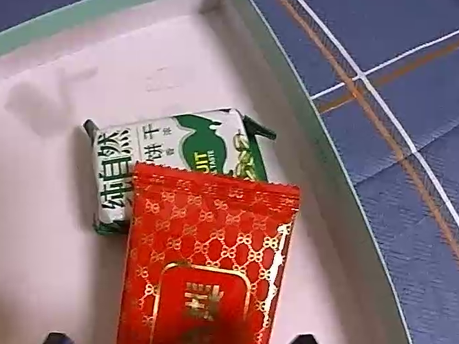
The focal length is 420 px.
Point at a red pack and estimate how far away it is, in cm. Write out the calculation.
Position in the image: (209, 239)
Edge pixels: (120, 312), (269, 335)
Apparent span = √((269 - 120)² + (335 - 312)²) = 151 px
True span ≈ 5.4 cm
Distance = focal length × true span / apparent span = 420 × 5.4 / 151 = 15.0 cm
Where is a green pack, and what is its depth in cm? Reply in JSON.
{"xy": [209, 140], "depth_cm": 16.0}
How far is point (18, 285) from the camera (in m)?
0.179
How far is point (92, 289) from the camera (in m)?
0.176
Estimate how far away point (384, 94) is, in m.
0.191
